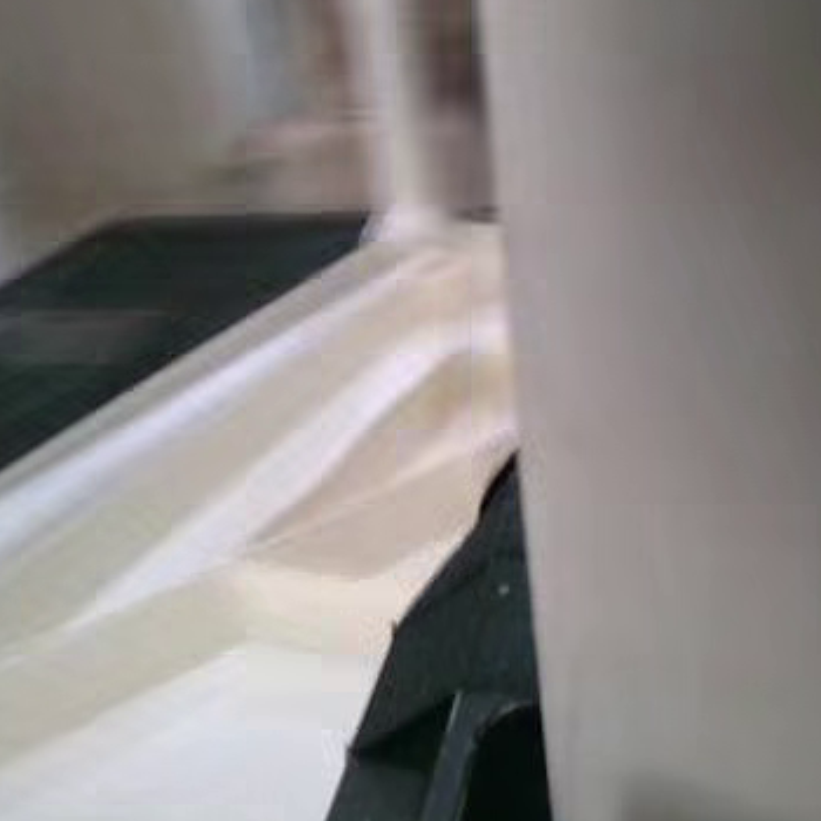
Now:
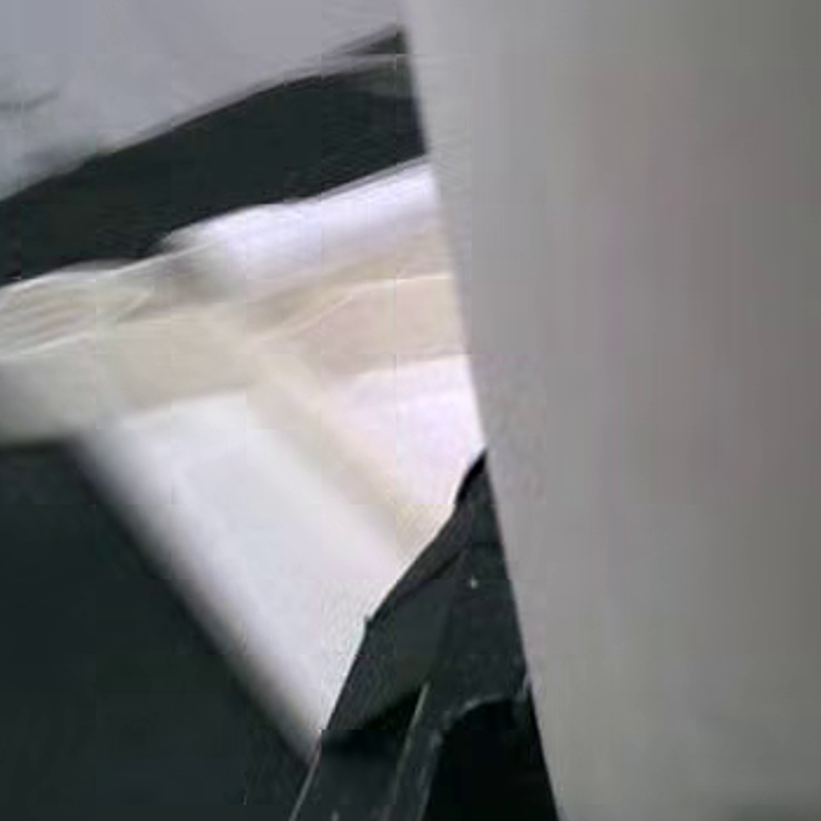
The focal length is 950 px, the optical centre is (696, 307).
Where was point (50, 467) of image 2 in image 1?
out of view
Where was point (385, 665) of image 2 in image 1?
on the gripper
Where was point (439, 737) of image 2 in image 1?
on the gripper
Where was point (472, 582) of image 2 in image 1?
on the gripper
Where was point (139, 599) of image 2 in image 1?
out of view
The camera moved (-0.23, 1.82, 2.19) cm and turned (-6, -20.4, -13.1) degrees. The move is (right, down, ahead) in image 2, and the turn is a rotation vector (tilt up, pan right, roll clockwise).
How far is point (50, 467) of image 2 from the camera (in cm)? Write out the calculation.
In image 1: out of view, so can't triangulate
Estimated depth ≈ 30.4 cm
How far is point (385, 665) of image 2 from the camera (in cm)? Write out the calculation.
In image 1: it moves with the camera, so can't triangulate
Estimated depth ≈ 6.5 cm
